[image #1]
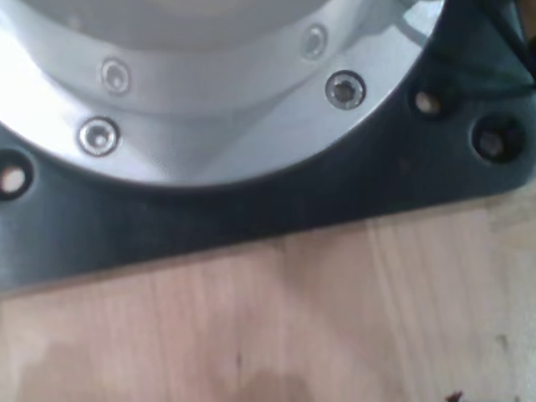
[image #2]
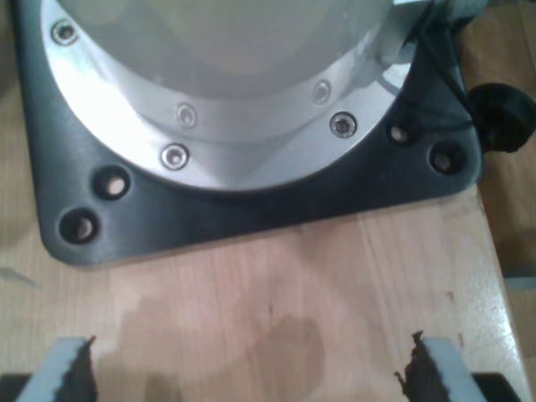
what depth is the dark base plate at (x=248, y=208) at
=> 18.0 cm
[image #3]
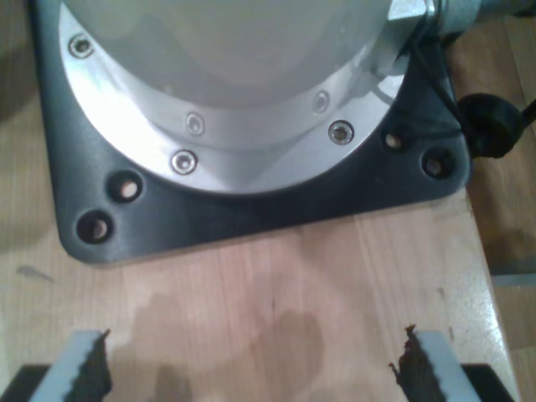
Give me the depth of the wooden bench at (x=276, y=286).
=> 18.1 cm
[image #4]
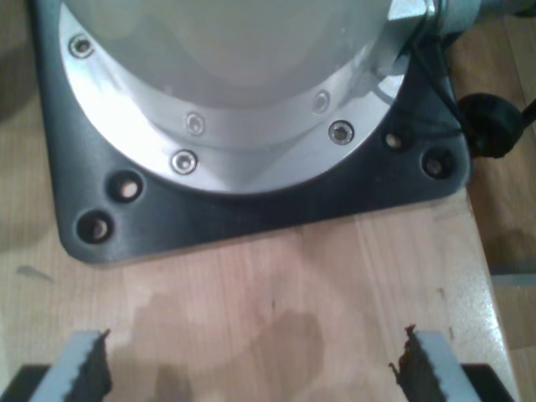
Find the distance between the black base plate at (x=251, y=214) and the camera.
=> 18.0 cm
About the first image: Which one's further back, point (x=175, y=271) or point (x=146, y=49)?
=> Point (x=175, y=271)
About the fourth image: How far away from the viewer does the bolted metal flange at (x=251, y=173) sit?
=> 17.1 cm
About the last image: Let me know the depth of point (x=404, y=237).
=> 18.5 cm
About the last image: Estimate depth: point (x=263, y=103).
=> 14.4 cm
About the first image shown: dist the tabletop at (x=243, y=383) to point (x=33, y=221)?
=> 5.9 cm
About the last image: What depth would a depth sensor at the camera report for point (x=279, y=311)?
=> 18.0 cm
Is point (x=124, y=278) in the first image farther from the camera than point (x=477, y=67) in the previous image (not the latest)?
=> No
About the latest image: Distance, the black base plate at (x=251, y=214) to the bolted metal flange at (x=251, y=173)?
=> 1.7 cm
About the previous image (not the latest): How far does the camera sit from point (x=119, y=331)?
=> 17.7 cm
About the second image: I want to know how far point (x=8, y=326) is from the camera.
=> 17.7 cm
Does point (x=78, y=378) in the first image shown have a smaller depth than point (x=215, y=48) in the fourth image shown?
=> No
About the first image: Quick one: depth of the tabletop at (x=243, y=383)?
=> 17.9 cm
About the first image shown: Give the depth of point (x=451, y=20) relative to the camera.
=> 19.0 cm
